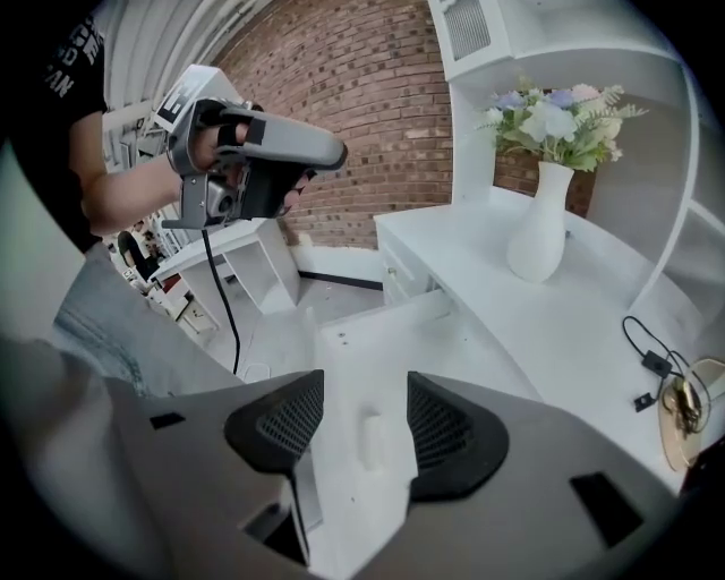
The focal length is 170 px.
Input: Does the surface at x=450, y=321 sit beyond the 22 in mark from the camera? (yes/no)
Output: No.
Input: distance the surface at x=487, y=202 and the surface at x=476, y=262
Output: 24 in.
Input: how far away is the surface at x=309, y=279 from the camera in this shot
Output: 69 in.
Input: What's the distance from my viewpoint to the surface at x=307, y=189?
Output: 46 in.
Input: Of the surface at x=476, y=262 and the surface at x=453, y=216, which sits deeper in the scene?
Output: The surface at x=453, y=216.
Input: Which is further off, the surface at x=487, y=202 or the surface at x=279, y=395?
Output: The surface at x=487, y=202.
